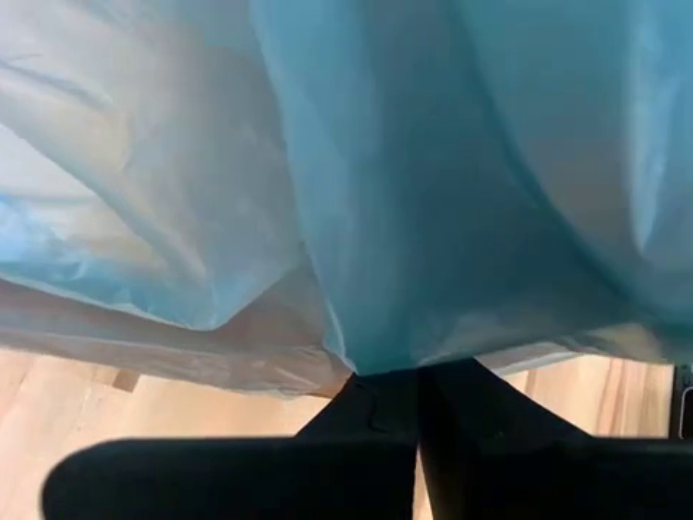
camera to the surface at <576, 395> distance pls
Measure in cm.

31.7 centimeters

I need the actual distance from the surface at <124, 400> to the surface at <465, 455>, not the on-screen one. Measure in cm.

20.3 centimeters

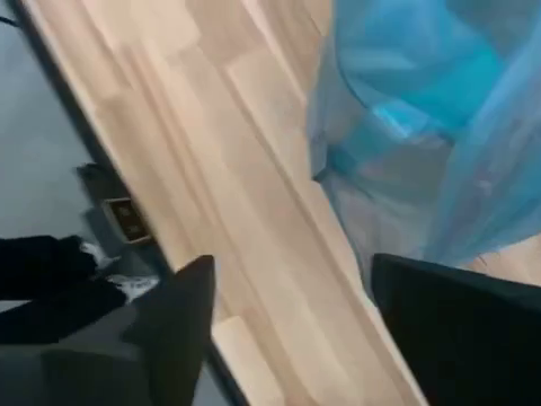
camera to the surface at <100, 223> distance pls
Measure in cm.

30.5 centimeters

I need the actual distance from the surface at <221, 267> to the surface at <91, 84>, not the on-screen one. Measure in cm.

22.3 centimeters

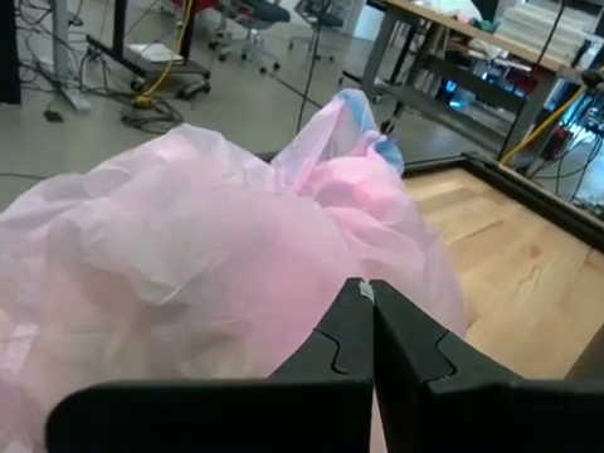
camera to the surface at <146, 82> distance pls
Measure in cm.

250.3 centimeters

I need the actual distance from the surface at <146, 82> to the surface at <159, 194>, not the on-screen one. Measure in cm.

264.1 centimeters

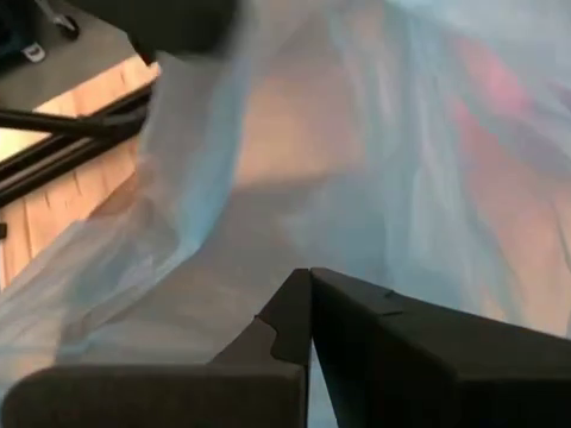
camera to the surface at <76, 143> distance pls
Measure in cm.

59.1 centimeters

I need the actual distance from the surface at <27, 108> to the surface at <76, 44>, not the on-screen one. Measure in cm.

48.3 centimeters

